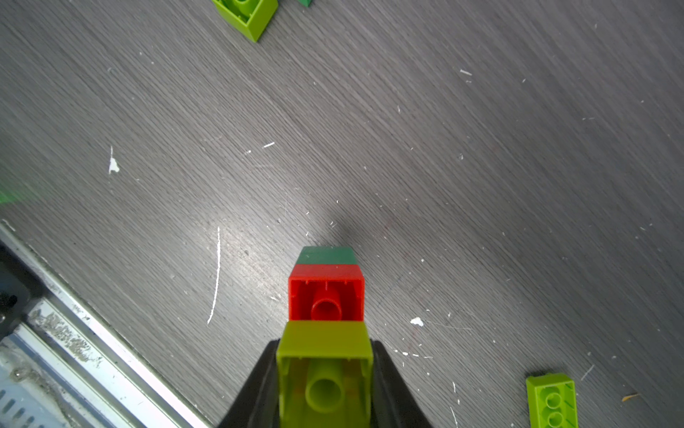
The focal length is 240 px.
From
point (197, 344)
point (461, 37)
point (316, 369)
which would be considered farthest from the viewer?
point (197, 344)

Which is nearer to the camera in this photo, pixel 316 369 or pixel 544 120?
pixel 316 369

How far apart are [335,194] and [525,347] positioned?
0.663 ft

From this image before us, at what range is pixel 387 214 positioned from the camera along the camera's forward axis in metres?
0.195

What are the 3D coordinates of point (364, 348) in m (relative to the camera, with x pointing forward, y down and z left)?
(0.078, 0.040, -0.011)

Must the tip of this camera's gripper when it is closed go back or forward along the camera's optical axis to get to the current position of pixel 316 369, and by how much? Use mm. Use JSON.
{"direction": "back", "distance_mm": 17}

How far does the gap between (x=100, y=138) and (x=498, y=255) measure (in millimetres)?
335

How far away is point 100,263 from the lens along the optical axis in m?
0.202

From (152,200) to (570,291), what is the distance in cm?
35.3

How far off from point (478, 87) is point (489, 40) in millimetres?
33

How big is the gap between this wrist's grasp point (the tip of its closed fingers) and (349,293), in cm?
2.2

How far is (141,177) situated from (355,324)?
20.6 cm

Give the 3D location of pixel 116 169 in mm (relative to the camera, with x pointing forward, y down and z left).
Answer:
(195, -35, 174)

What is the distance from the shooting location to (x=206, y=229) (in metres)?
0.198

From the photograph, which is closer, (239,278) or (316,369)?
(316,369)

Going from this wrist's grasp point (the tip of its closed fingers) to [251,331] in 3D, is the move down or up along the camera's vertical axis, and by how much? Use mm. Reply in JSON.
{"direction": "down", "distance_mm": 42}

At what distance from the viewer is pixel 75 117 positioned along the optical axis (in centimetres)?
19.2

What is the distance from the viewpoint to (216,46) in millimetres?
186

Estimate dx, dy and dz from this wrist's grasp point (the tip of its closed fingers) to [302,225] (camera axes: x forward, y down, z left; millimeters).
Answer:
(102, -43, 24)

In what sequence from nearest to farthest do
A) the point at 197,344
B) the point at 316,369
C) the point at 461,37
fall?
the point at 316,369
the point at 461,37
the point at 197,344

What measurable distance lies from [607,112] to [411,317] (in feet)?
0.704

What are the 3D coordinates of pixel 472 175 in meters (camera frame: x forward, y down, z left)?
(0.192, -0.030, -0.113)

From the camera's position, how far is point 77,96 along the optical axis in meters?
0.190

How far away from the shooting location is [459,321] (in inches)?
7.94

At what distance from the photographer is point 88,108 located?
191 millimetres

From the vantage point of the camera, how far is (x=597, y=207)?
7.59 inches

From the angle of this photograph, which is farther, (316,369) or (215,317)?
(215,317)
